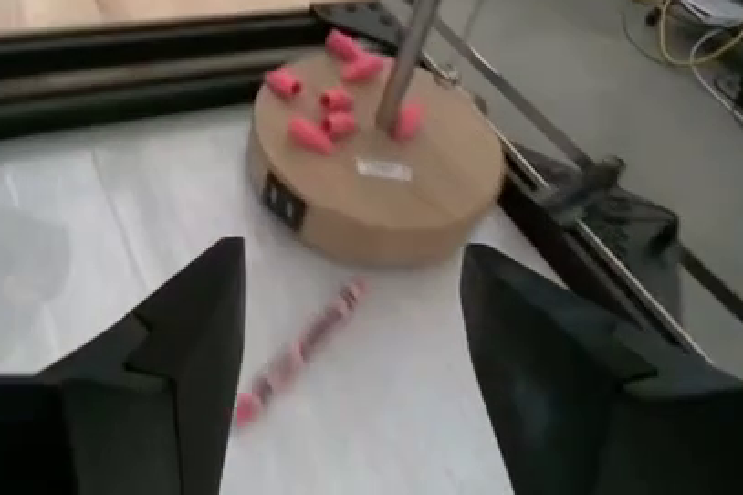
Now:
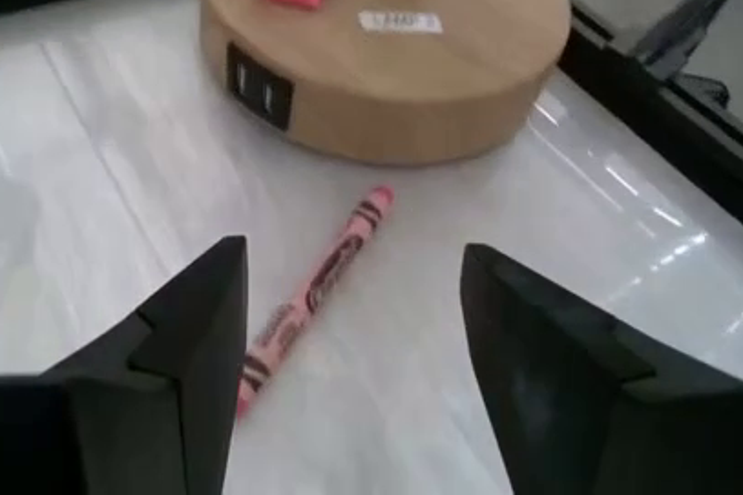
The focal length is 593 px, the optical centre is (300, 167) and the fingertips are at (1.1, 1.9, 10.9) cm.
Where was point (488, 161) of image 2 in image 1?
[434, 271]
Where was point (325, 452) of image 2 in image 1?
[306, 474]
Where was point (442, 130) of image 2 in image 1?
[403, 247]
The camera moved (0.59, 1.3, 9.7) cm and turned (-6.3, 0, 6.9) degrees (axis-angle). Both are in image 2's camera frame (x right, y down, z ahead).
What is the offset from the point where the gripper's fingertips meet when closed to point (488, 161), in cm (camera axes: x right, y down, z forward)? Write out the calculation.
Same point in image 1: (434, 271)
Lens distortion: small
Corrected for the turn = (434, 271) rotated by (6.3, 0, -6.9) degrees = (440, 188)
Shift in x = 440 - 488 = -48 px
Pixels from centre = 440 - 300 = 140 px
Depth = (focal length × move right - pixels from centre × move ahead) / shift = (593 × 0.59 - 140 × 9.7) / (-48) = (349.87 - 1358) / (-48) = -1008.13 / (-48) = 21.0 cm
Right of the camera = (x - centre x) × depth / focal length = (488 - 300) × 21.0 / 593 = 6.7 cm
Down from the camera = (y - centre y) × depth / focal length = (161 - 167) × 21.0 / 593 = -0.2 cm
From the fingertips = (right, down, depth) - fingertips = (6.7, -0.2, 21.0) - (1.1, 1.9, 10.9) = (5.6, -2.1, 10.1) cm
Between the fingers? no
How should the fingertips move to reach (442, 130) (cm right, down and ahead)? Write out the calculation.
Same point in image 1: (403, 247)
Lens distortion: small
Corrected for the turn = (403, 247) rotated by (6.3, 0, -6.9) degrees = (407, 169)
Shift in y = 169 - 130 = 39 px
Pixels from centre = 169 - 167 = 2 px
Depth = (focal length × move down - pixels from centre × move ahead) / shift = (593 × 1.3 - 2 × 9.7) / 39 = (770.9 - 19.4) / 39 = 751.5 / 39 = 19.3 cm
Right of the camera = (x - centre x) × depth / focal length = (442 - 300) × 19.3 / 593 = 4.6 cm
Down from the camera = (y - centre y) × depth / focal length = (130 - 167) × 19.3 / 593 = -1.2 cm
From the fingertips = (right, down, depth) - fingertips = (4.6, -1.2, 19.3) - (1.1, 1.9, 10.9) = (3.5, -3.1, 8.4) cm
Between the fingers? no
